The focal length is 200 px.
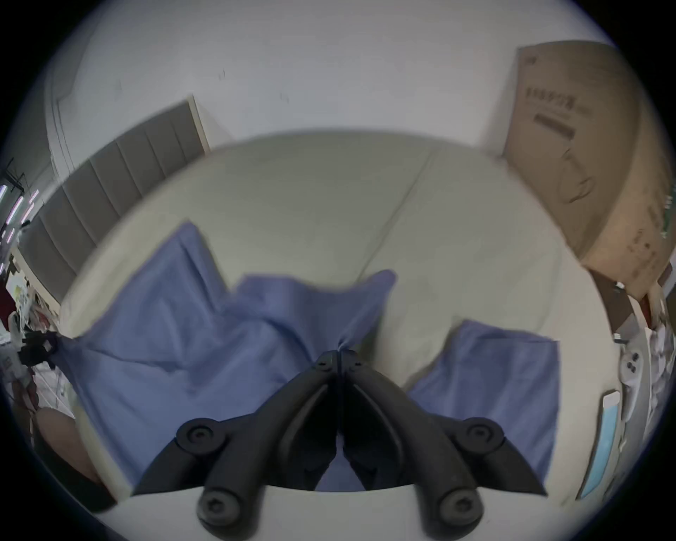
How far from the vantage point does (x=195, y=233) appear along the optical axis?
299 mm

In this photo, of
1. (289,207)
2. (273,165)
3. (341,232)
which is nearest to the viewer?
(341,232)

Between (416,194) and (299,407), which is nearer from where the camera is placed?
(299,407)

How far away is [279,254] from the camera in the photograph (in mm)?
263

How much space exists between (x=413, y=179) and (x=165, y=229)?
0.580 meters

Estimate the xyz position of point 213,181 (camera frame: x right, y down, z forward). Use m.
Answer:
(-0.371, -0.265, 0.485)

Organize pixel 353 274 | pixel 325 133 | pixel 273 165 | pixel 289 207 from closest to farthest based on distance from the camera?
pixel 353 274
pixel 289 207
pixel 273 165
pixel 325 133

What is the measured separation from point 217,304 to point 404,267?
23.2cm

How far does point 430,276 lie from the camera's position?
22.6 cm

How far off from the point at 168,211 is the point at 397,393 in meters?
0.639

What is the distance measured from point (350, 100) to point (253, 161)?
468 mm

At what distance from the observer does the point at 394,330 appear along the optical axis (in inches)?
7.41

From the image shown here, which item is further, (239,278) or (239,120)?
(239,120)

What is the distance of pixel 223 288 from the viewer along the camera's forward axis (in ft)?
0.749

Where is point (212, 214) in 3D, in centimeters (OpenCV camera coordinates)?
(-26.2, -11.8, 35.6)

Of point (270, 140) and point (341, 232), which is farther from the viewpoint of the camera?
point (270, 140)

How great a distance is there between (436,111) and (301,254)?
0.779 meters

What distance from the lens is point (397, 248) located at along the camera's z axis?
0.845 ft

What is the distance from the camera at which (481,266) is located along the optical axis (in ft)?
0.756

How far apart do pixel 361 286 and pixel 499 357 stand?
6.85 inches

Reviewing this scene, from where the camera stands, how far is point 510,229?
0.914ft

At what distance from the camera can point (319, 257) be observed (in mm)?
254

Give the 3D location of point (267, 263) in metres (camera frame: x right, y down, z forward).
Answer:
(-0.094, -0.009, 0.254)
